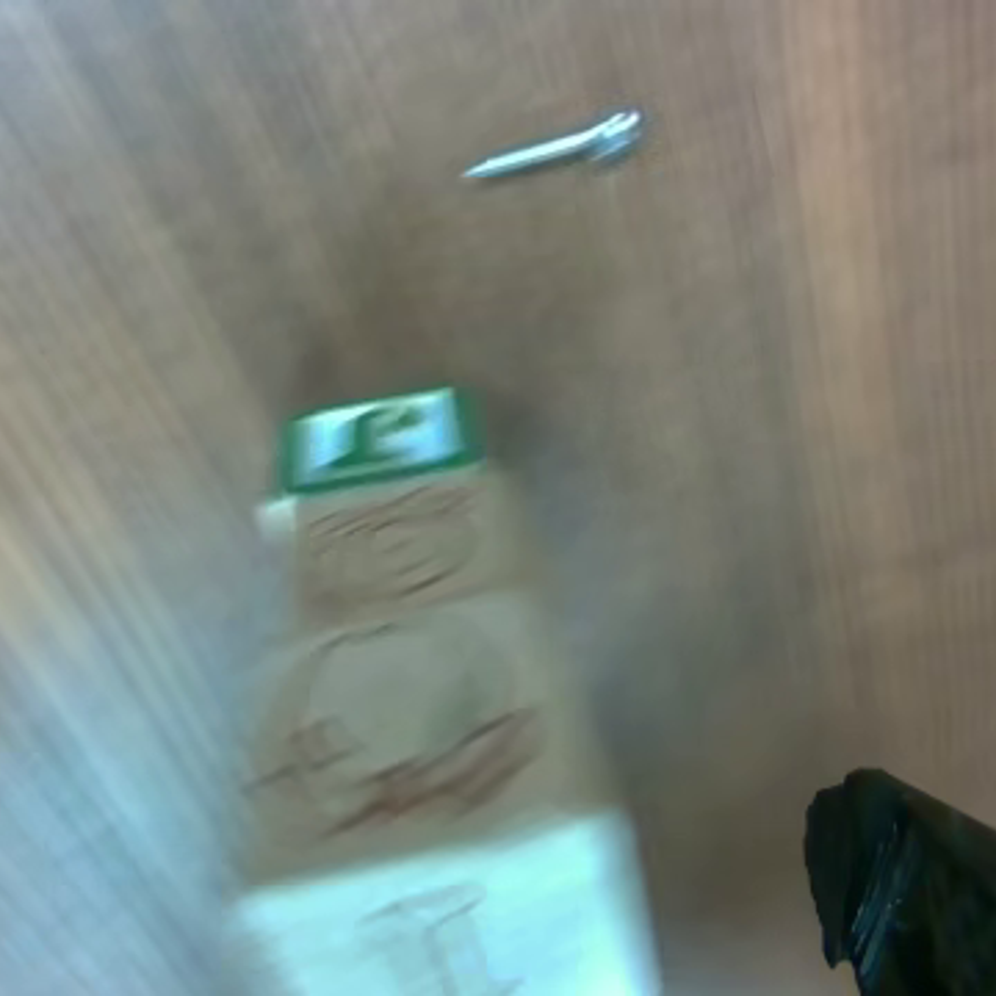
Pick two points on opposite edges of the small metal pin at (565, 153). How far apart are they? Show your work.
Actual size ~ 2.3 cm
Edges: (491, 179), (642, 126)
Size in pixels = sqrt((642 - 491)**2 + (179 - 126)**2) = 160 px
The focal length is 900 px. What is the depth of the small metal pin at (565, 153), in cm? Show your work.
Distance = focal length * actual size / size in pixels = 900 * 2.3 / 160 = 12.9 cm
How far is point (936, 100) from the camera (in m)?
0.132
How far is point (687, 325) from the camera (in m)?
0.146
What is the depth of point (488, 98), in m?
0.128
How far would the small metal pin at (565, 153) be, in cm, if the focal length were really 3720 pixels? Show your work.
Distance = focal length * actual size / size in pixels = 3720 * 2.3 / 160 = 53.5 cm
